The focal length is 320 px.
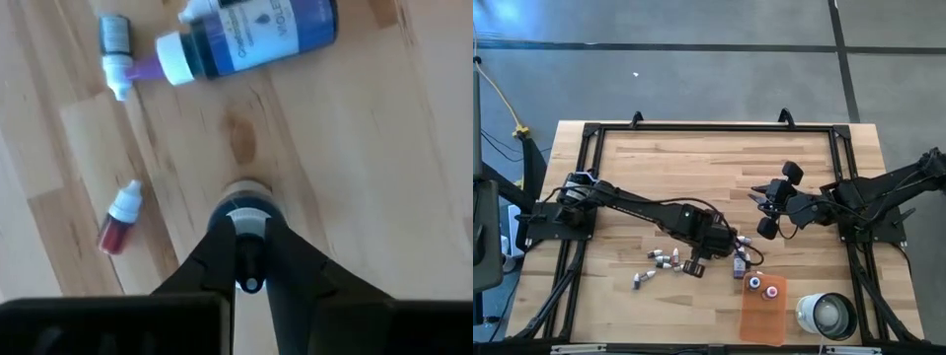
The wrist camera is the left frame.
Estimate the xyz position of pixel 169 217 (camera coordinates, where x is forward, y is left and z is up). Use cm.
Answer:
(20.8, 4.4, -2.6)

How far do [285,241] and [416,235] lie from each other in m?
0.154

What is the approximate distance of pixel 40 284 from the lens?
216 mm

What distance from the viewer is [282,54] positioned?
0.170 metres

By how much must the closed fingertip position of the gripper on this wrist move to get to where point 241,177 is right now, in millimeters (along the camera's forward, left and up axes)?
(94, 4, 20)

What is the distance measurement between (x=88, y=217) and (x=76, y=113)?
69 millimetres

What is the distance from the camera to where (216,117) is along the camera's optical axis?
0.201 meters

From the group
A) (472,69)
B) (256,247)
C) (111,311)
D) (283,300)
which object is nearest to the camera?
(111,311)

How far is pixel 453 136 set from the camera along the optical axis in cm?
19.6

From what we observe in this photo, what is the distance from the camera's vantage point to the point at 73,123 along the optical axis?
20.4 centimetres

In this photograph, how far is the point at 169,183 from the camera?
0.206 m

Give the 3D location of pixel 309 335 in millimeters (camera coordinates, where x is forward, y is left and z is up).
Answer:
(63, -14, -31)

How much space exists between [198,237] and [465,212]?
16.8 cm

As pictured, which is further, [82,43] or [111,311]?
[82,43]

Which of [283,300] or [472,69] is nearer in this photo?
[283,300]

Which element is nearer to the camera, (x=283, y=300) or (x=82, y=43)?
(x=283, y=300)

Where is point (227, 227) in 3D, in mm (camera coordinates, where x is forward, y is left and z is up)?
(95, 3, -15)

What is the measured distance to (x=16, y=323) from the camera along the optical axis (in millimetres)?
34

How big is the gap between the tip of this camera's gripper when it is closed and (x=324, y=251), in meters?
0.112

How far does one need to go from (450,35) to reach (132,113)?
19.8 cm

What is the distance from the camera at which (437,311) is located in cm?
3.6

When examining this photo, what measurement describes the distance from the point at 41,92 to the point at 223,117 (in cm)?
12.0

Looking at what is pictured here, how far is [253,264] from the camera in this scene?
9.6 centimetres

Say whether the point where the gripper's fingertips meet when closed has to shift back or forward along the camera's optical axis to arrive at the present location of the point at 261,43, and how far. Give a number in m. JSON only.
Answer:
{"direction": "forward", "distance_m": 0.055}

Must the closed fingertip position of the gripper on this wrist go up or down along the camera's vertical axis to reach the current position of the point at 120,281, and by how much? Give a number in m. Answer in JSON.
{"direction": "down", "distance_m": 0.050}

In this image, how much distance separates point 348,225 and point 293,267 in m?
0.143

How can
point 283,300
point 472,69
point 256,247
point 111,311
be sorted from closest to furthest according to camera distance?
1. point 111,311
2. point 283,300
3. point 256,247
4. point 472,69
